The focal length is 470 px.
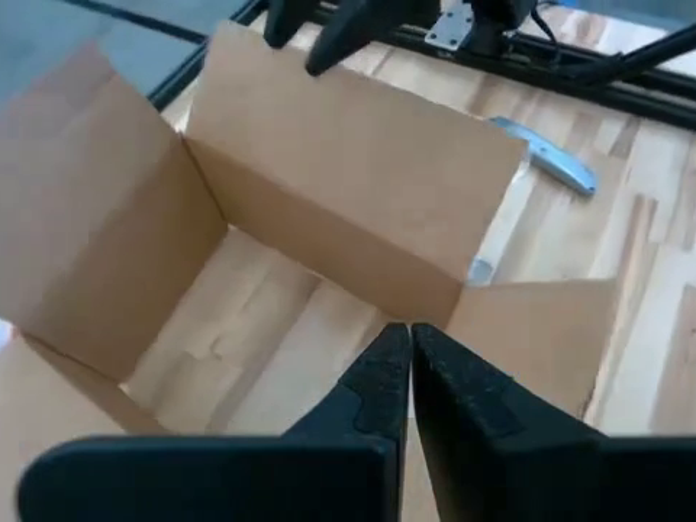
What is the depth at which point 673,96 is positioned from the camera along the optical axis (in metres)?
0.584

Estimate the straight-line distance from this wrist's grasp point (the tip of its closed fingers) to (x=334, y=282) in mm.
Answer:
394

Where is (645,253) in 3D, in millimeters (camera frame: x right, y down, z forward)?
(317, -9, 482)

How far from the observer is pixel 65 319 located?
1.238 ft

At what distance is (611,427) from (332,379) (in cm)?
25.4

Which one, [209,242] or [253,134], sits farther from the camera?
[209,242]

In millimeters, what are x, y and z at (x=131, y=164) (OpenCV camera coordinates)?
(-175, -78, 387)

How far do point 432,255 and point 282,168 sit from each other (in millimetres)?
133

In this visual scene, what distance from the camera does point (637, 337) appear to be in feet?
1.435

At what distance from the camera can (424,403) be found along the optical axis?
0.090 metres

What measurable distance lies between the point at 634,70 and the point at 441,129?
42.7 centimetres

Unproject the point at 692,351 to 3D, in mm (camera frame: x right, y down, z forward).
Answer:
(326, 86, 425)

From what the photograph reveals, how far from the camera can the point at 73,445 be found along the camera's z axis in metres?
0.035

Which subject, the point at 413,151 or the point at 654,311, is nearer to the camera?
the point at 413,151

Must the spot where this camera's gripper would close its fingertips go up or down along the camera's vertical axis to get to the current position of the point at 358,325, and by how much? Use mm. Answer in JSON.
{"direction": "down", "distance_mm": 45}

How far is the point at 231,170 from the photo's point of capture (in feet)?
1.335

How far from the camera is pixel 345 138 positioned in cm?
32.4

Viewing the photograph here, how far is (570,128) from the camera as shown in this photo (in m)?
0.581

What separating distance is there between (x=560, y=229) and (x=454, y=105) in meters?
0.227

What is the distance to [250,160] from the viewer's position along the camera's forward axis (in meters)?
0.376

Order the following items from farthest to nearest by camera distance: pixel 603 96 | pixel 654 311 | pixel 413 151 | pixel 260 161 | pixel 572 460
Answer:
pixel 603 96, pixel 654 311, pixel 260 161, pixel 413 151, pixel 572 460

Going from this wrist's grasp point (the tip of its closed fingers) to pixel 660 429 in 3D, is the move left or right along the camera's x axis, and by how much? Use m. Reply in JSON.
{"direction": "right", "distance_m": 0.259}

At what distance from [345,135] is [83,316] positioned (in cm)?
26.2

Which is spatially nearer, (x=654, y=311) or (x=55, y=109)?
(x=55, y=109)

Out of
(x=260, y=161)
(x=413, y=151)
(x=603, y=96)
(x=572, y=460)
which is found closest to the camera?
(x=572, y=460)

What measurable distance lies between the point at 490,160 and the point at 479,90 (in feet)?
1.297

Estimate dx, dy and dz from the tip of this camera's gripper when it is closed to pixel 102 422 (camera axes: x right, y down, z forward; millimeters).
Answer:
(-166, 79, 185)
